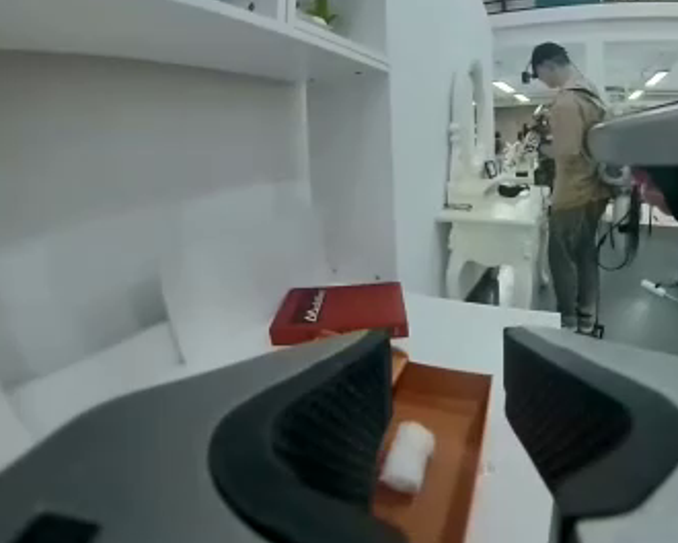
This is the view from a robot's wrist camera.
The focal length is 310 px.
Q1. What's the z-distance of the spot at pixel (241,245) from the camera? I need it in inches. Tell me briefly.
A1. Along the camera's viewing axis, the spot at pixel (241,245) is 25 in out.

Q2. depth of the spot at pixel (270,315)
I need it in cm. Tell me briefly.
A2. The spot at pixel (270,315) lies at roughly 73 cm from the camera.

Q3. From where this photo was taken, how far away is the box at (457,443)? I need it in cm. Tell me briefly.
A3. The box at (457,443) sits 35 cm from the camera.

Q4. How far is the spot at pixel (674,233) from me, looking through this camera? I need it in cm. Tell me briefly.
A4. The estimated depth of the spot at pixel (674,233) from the camera is 217 cm.

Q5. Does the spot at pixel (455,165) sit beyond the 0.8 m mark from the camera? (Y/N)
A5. Y

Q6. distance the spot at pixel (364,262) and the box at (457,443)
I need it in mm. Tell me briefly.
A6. From the spot at pixel (364,262) to the box at (457,443) it is 484 mm.

